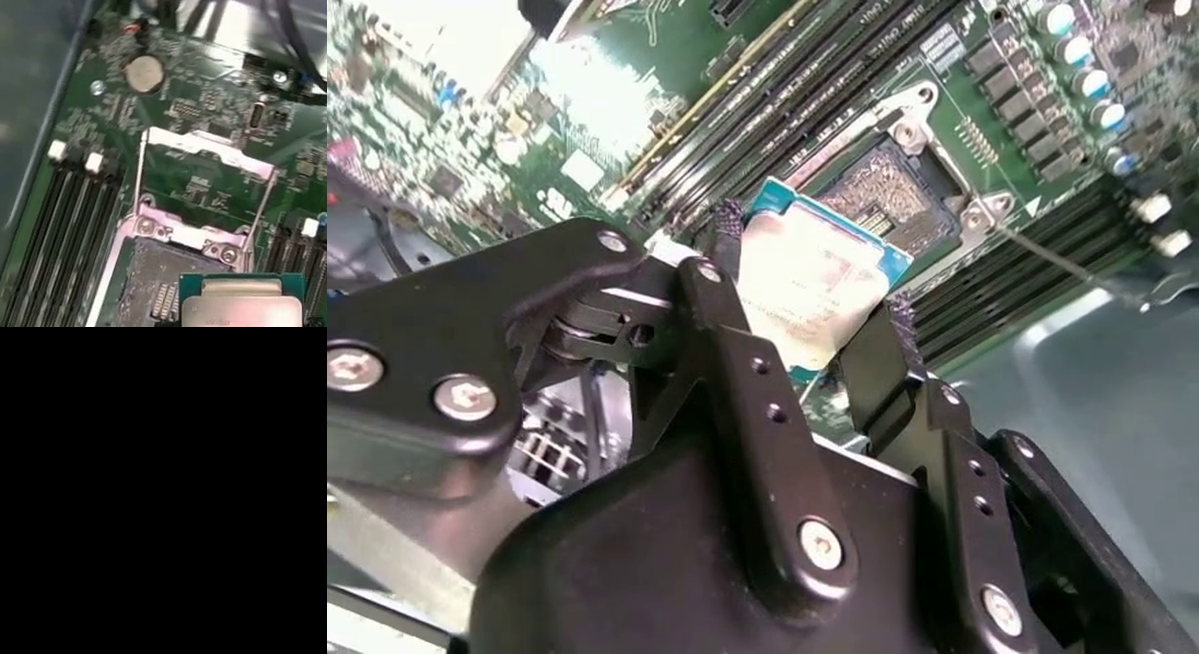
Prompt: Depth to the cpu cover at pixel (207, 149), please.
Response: The distance between the camera and the cpu cover at pixel (207, 149) comes out to 23.6 cm.

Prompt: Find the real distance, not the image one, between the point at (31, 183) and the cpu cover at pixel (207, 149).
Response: The 3D distance between the point at (31, 183) and the cpu cover at pixel (207, 149) comes to 9.7 cm.

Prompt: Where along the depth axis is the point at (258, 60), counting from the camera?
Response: The distance from the camera to the point at (258, 60) is 23.4 cm.

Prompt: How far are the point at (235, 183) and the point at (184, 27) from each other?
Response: Going straight from the point at (235, 183) to the point at (184, 27) covers 9.8 cm.

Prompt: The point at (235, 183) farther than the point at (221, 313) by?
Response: The depth gap between the point at (221, 313) and the farther point at (235, 183) is 8.4 cm.

